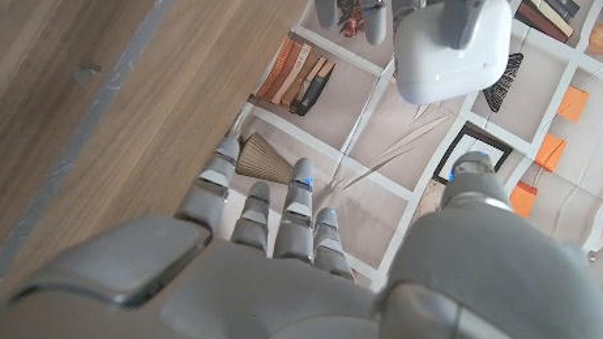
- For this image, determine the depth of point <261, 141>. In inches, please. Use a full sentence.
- The depth of point <261, 141> is 21 in.
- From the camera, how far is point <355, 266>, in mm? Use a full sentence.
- The z-distance from the camera to point <355, 266> is 498 mm.
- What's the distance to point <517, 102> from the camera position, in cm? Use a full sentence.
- The camera sees point <517, 102> at a depth of 51 cm.
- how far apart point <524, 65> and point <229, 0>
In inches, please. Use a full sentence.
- The 3D distance between point <524, 65> and point <229, 0> comes to 20 in.
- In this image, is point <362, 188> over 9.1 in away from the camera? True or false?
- true
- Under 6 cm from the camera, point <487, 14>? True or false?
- false
